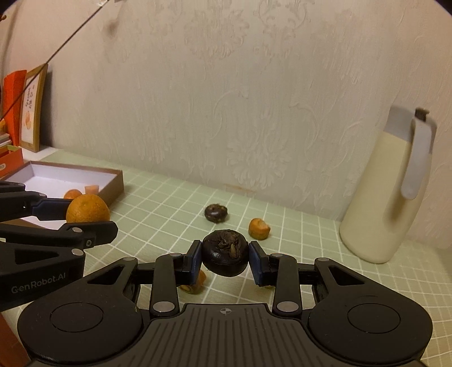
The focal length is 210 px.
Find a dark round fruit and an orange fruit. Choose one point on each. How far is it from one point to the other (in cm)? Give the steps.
Dark round fruit: pixel (225, 247), depth ≈ 13.4 cm
Orange fruit: pixel (88, 207), depth ≈ 14.1 cm
Gap in the image plane ≈ 11.1 cm
Depth gap = 14.1 − 13.4 = 0.7 cm
Straight-line distance = √(gap in the image plane² + depth gap²) = √(11.1² + 0.7²) = 11.1 cm
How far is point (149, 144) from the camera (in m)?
0.50
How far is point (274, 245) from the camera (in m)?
0.33
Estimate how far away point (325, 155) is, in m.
0.40
